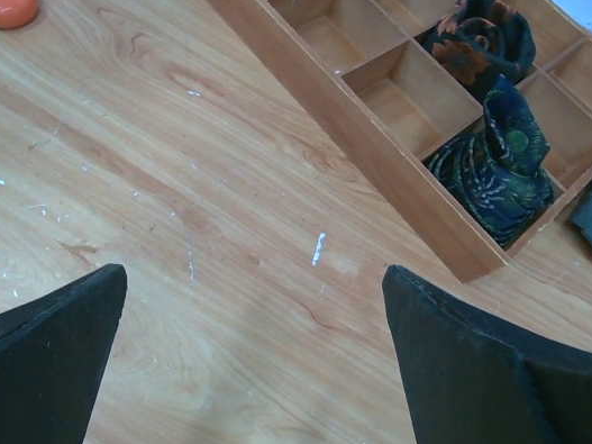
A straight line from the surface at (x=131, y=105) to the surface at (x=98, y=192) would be 77 millimeters long.
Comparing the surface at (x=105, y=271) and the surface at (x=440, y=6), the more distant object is the surface at (x=440, y=6).
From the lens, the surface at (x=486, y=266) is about 302 millimeters away.
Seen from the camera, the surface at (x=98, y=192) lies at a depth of 289 millimeters.
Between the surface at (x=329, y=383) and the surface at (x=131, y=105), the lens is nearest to the surface at (x=329, y=383).
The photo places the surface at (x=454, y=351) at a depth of 97 millimeters.
